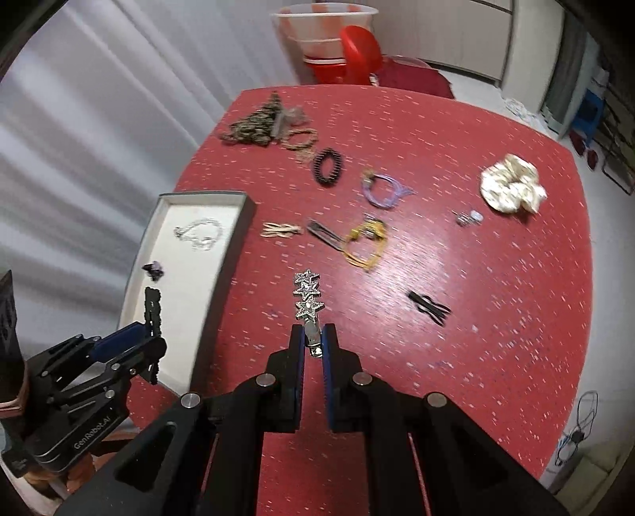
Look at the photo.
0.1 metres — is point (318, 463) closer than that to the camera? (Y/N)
N
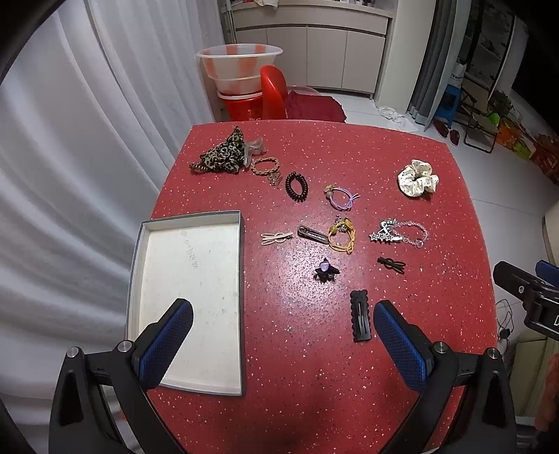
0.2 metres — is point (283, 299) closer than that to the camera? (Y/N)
N
